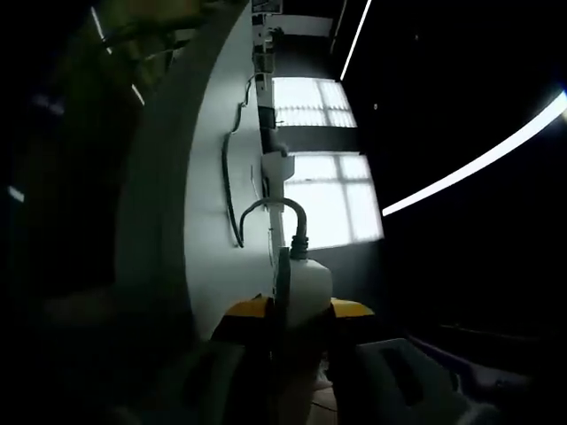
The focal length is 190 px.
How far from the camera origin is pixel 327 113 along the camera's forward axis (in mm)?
3675

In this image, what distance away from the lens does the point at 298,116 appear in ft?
11.72

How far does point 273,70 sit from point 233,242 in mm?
3375

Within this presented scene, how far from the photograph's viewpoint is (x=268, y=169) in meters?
1.26

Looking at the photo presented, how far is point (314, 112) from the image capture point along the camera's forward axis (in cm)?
364.7

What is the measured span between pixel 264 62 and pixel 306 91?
1.74m

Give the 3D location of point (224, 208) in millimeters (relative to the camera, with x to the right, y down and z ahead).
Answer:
(-101, -6, 251)

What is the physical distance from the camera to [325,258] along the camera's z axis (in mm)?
3077

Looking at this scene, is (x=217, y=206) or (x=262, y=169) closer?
(x=217, y=206)

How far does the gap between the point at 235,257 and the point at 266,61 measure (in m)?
3.25

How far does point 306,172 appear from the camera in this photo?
10.996 feet

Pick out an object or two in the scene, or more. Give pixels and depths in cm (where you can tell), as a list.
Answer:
- grey cord [302,220]
- tabletop [209,221]: 18.2 cm
- strip [306,292]

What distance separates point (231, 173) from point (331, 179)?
3.21m

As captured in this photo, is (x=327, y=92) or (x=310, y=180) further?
(x=327, y=92)

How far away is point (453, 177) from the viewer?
1420 millimetres

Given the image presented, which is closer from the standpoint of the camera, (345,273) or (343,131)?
(345,273)

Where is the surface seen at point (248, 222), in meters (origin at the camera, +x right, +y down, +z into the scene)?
(-0.126, 0.026, 0.488)

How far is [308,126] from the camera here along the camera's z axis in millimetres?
3513
